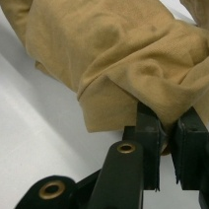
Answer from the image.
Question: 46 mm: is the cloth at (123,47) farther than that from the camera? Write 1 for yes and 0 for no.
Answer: 1

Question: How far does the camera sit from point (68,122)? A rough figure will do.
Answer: 179 mm.

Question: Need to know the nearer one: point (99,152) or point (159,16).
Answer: Looks like point (159,16).

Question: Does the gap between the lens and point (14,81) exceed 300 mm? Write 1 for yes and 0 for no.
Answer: 0

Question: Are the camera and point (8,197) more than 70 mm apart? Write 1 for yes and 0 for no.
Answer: 1

